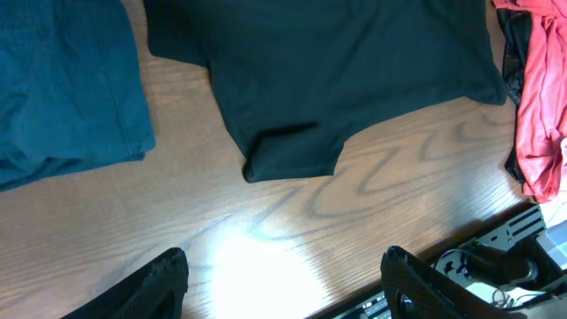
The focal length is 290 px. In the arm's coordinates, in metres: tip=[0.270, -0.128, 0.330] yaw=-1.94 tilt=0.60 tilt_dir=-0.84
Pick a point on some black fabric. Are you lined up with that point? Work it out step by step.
Black fabric: at (325, 66)
Where the gripper would land, going straight down: (216, 197)
Offset right in the picture ≈ 0.169 m
Offset up in the picture ≈ 0.214 m
Picture right, in the arm's axes = (cos(yaw), sin(yaw)) = (cos(-1.94), sin(-1.94)) = (-0.361, -0.933)
Picture up, in the arm's axes = (-sin(yaw), cos(yaw)) = (0.933, -0.361)
Move = offset right × picture right + offset up × picture up = 0.169 × (-0.361, -0.933) + 0.214 × (0.933, -0.361) = (0.139, -0.235) m
Target = tip + move = (0.270, -0.128) + (0.139, -0.235) = (0.409, -0.363) m
Distance to move = √(0.139² + (-0.235)²) = 0.273 m
Lined up (within 0.02 m)? 0.273 ≥ 0.02, so no
